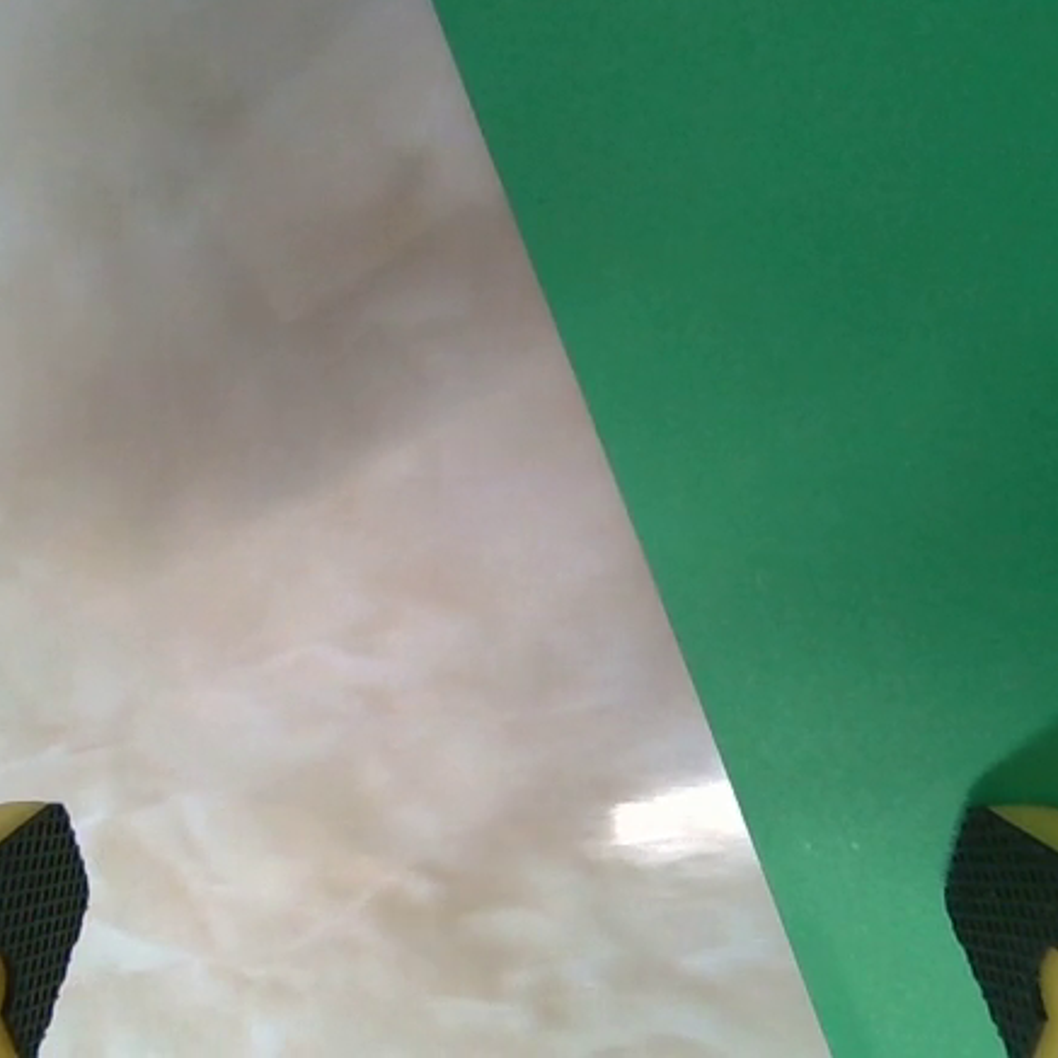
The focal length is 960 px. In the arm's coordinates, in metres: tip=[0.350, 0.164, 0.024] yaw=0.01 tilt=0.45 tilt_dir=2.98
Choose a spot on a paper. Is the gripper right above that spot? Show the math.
Paper: pixel (906, 332)
Where the gripper would land: (583, 756)
Gap right in the picture ≈ 0.026 m
Gap up in the picture ≈ 0.050 m
Picture right, in the arm's axes = (cos(yaw), sin(yaw)) = (cos(0.01), sin(0.01)) = (1.000, 0.010)
Picture up, in the arm's axes = (-sin(yaw), cos(yaw)) = (-0.010, 1.000)
Move = gap right * picture right + gap up * picture up = 0.026 * (1.000, 0.010) + 0.050 * (-0.010, 1.000) = (0.025, 0.050) m
Goal = tip + move = (0.350, 0.164) + (0.025, 0.050) = (0.375, 0.214) m
Distance to move = sqrt(0.025^2 + 0.050^2) = 0.056 m
Lined up (within 0.02 m)? 0.056 >= 0.02, so no
